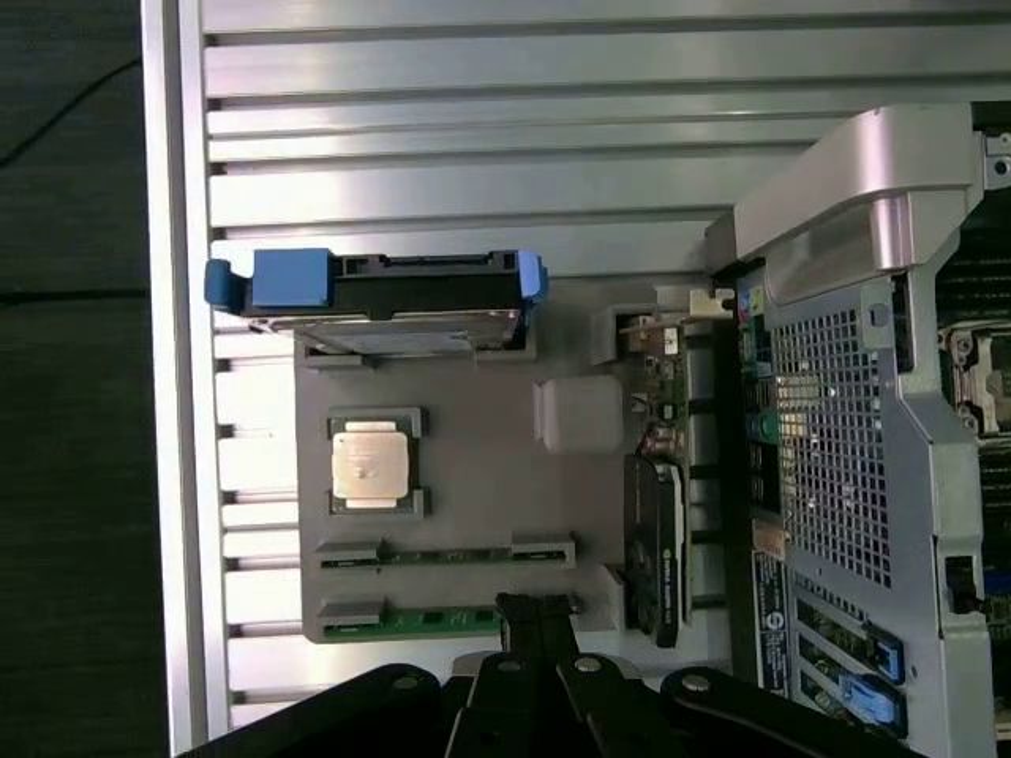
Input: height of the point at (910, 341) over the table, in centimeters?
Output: 14.8 cm
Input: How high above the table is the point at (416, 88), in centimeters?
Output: 0.0 cm
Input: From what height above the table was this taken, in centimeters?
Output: 37.4 cm
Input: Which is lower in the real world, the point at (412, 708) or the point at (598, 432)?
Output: The point at (598, 432)
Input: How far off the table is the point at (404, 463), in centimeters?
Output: 1.7 cm
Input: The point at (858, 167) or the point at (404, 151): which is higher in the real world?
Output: The point at (858, 167)
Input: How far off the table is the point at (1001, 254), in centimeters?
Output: 1.7 cm
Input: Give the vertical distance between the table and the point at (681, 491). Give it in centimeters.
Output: 7.5 cm
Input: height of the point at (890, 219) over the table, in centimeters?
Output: 15.8 cm
